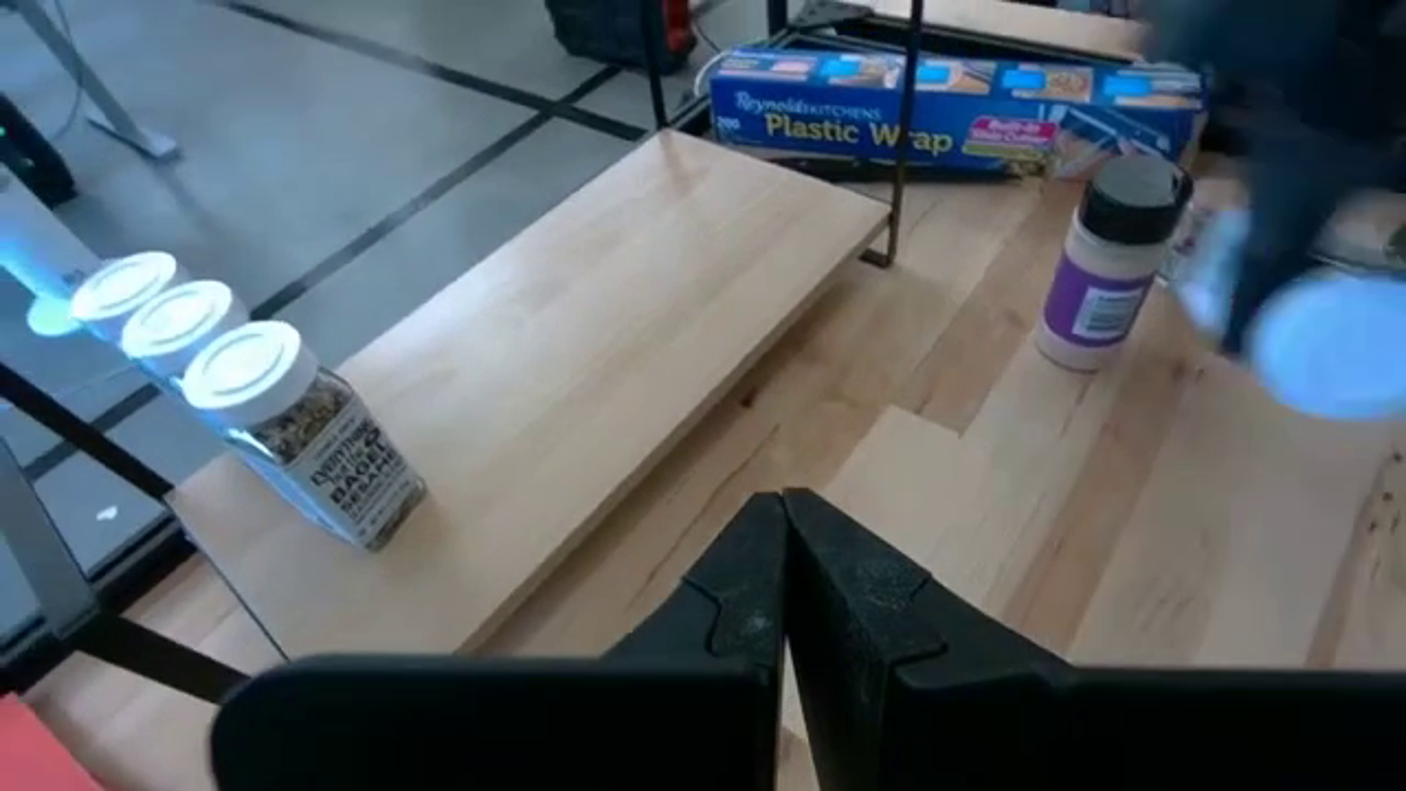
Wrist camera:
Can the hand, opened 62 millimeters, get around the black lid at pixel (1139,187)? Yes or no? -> Yes.
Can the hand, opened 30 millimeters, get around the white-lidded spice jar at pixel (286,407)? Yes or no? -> No.
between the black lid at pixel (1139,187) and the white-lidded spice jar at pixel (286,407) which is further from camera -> The black lid, by depth.
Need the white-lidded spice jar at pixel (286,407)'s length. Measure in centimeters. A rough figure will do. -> Estimated 11 centimeters.
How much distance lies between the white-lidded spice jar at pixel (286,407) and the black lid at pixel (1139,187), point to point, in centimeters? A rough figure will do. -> ~38 centimeters
